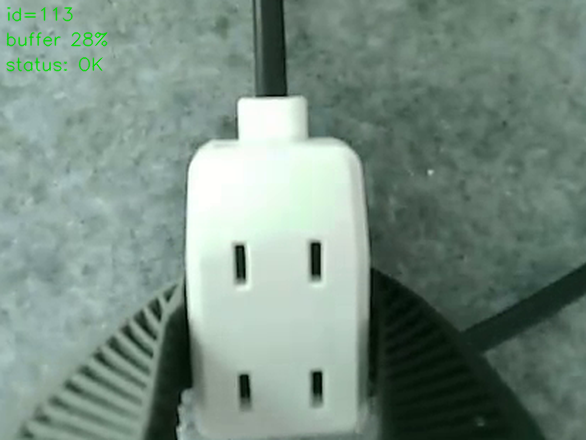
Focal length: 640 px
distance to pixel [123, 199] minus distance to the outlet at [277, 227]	42 millimetres
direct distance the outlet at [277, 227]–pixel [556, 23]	80 millimetres
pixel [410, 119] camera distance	134 millimetres
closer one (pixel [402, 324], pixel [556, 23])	Pixel [402, 324]
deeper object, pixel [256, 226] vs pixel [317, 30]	Pixel [317, 30]
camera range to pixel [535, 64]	133 millimetres
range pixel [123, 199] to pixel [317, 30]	53 millimetres
